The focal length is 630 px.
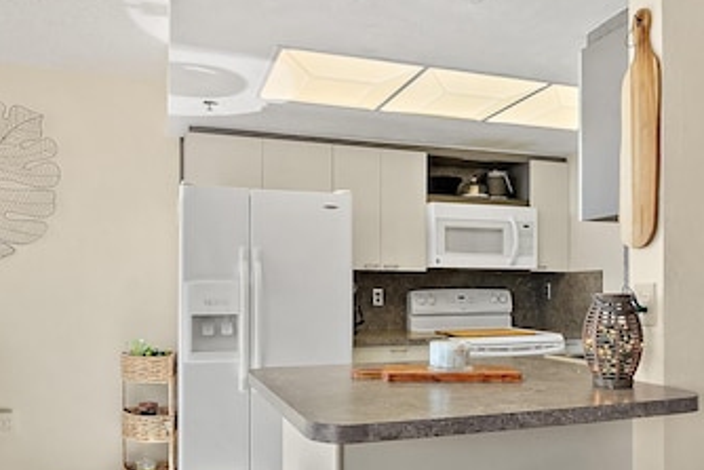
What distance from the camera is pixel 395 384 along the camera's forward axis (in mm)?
1730

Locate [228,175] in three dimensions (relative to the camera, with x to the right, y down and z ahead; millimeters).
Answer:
(-676, -311, 3549)

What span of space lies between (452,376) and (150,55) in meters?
2.51

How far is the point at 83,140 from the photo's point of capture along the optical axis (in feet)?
12.0

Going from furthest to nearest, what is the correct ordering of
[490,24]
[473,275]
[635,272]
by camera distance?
[473,275], [490,24], [635,272]

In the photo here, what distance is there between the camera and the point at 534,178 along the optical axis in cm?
414

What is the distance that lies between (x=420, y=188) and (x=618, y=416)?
8.49 ft

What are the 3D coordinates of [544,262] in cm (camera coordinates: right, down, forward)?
(126, 19, 409)

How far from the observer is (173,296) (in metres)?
3.74

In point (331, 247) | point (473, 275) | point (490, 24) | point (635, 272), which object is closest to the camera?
point (635, 272)

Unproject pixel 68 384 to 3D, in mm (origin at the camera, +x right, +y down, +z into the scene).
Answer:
(-1595, 854, 3522)

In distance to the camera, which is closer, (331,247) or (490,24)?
(490,24)

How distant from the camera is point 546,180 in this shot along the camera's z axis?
416cm

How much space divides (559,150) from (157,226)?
2.56 metres

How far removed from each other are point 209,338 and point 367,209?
123 cm

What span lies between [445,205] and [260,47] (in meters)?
1.74

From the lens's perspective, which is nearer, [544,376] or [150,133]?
[544,376]

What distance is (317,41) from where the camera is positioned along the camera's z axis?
240 cm

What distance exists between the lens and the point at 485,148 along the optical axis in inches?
159

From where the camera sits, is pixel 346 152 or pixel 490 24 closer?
pixel 490 24

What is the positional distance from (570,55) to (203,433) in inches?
90.8

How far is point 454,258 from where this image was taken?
12.6 feet

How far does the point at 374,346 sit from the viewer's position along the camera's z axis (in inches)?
149
